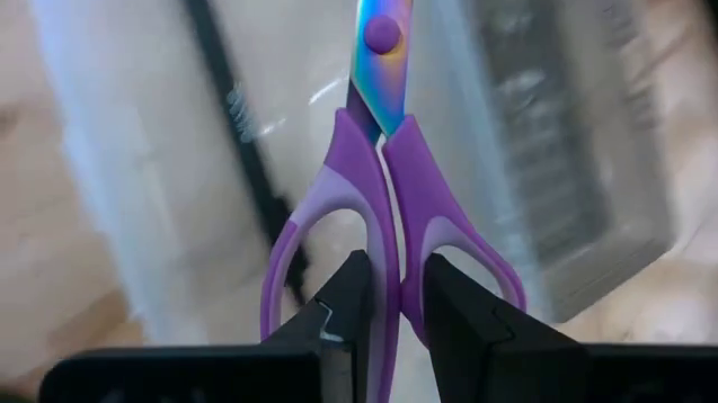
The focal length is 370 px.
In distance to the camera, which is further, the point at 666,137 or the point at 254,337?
the point at 666,137

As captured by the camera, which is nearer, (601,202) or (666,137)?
(601,202)

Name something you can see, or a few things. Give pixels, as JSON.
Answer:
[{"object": "purple scissors", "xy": [388, 213]}]

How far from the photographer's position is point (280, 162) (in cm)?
14.9

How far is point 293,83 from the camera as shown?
155mm

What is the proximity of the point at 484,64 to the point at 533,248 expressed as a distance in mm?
108

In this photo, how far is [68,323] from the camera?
0.116 m

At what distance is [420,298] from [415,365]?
0.093m

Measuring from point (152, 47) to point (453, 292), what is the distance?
133mm

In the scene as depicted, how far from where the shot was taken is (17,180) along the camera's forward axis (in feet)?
0.372

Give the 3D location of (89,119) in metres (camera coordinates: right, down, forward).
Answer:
(-0.091, -0.027, 0.123)

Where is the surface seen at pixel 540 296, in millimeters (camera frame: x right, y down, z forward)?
(105, 55, 209)

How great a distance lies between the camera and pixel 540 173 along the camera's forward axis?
0.216 meters

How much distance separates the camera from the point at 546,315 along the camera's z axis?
21.1 cm

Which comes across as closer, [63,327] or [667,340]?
[63,327]

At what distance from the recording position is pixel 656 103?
0.285 metres

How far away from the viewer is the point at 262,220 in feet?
0.474

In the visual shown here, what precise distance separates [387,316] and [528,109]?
0.174 meters
